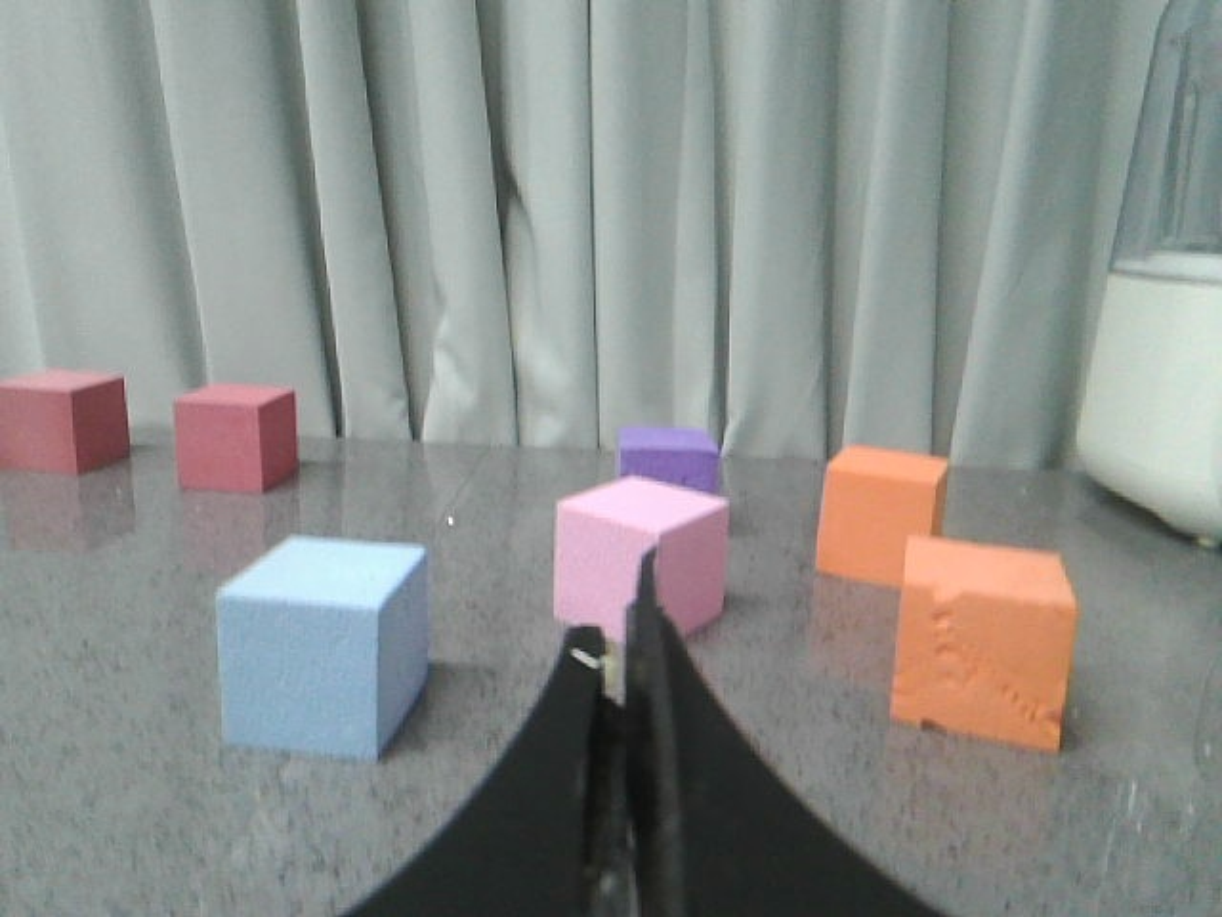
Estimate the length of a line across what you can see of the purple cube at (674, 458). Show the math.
Physical size: about 6.1 cm
Endpoints: (617, 453), (718, 462)
Size in the image = sqrt((718 - 617)^2 + (462 - 453)^2) = 101 px
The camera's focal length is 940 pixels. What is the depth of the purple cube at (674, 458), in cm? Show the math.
Depth = focal length * physical size / size in the image = 940 * 6.1 / 101 = 56.8 cm
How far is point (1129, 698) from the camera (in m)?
0.410
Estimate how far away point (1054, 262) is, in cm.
74.9
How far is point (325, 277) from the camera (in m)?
0.773
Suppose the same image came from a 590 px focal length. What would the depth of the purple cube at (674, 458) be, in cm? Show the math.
Depth = focal length * physical size / size in the image = 590 * 6.1 / 101 = 35.6 cm
